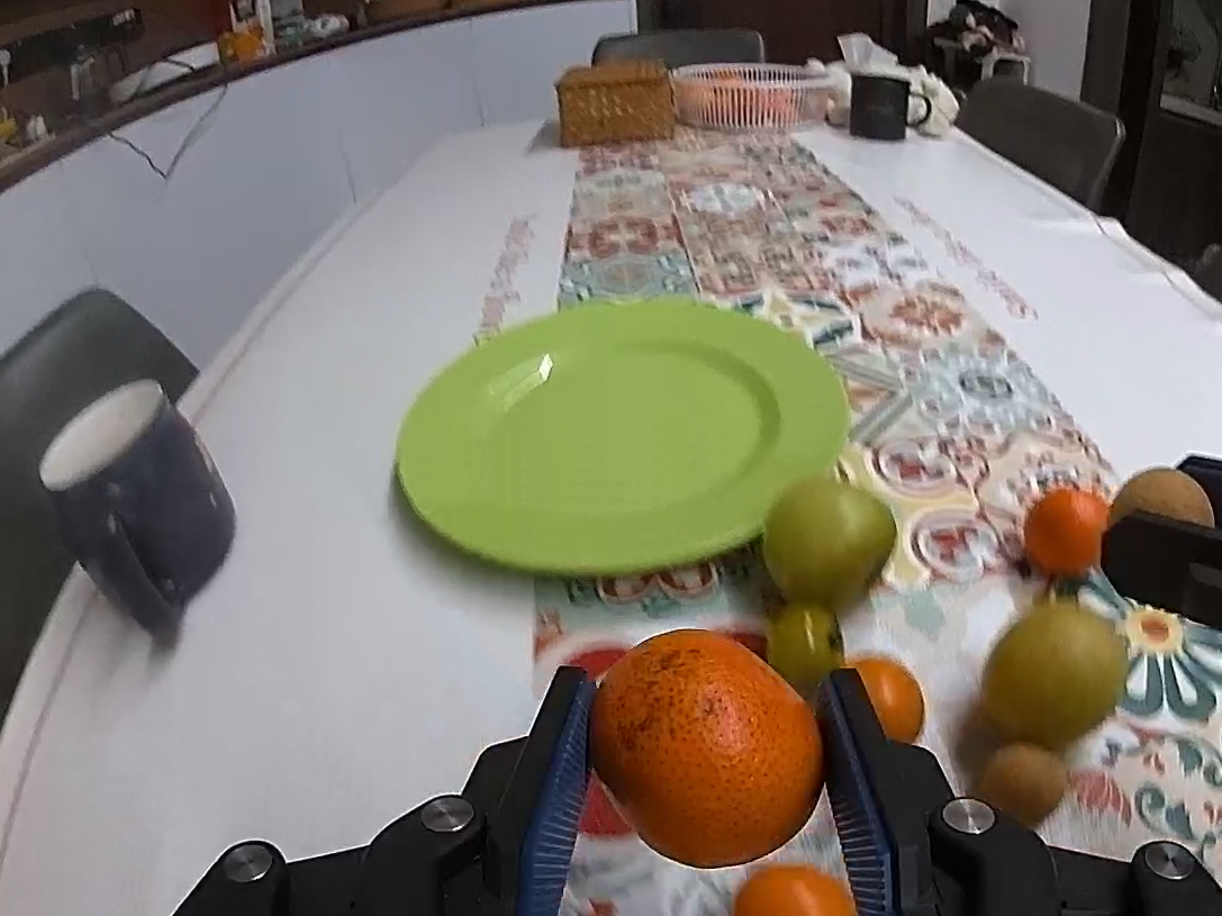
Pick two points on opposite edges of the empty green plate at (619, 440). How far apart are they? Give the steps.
True span ≈ 21.3 cm
Edge pixels: (395, 447), (849, 426)
Apparent span = √((849 − 395)² + (447 − 426)²) = 454 px
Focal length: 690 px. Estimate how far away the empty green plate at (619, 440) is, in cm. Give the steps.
Depth = focal length × true span ÷ apparent span = 690 × 21.3 ÷ 454 = 32.4 cm
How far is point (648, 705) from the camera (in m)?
0.095
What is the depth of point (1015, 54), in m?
1.651
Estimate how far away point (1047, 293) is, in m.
0.475
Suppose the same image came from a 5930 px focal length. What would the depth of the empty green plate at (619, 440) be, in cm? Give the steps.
Depth = focal length × true span ÷ apparent span = 5930 × 21.3 ÷ 454 = 278.2 cm
